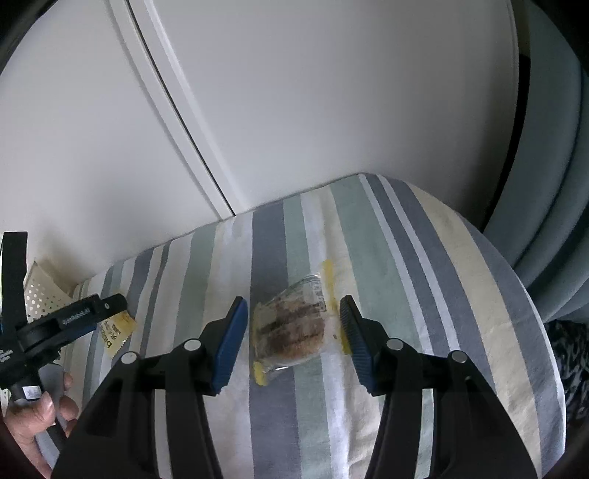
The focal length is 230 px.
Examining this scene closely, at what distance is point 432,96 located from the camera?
0.17 meters

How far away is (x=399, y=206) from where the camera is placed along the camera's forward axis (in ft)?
0.58

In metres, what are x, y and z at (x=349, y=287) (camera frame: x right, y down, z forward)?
(0.038, 0.031, 0.146)

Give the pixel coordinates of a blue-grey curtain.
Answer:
(544, 184)

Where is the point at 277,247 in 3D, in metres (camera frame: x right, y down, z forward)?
(-0.012, 0.005, 0.185)

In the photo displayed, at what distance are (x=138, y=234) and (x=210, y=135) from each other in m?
0.15

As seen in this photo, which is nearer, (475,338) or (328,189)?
(475,338)

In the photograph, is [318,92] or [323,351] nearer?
[323,351]

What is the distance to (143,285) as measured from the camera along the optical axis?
202 millimetres

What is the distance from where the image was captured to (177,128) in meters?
0.15

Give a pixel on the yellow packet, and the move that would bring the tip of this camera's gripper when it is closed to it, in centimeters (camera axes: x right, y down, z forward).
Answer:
(117, 329), offset (-17.7, 5.2, 3.4)

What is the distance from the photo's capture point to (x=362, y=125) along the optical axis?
7.33 inches

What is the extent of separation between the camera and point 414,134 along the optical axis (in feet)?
0.65

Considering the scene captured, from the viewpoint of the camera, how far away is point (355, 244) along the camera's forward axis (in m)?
0.17

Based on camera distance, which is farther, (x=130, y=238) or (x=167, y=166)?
(x=130, y=238)

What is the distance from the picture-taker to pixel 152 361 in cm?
6.7

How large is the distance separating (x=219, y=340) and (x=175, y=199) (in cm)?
17.2

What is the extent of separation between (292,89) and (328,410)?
0.737ft

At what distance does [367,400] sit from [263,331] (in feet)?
0.26
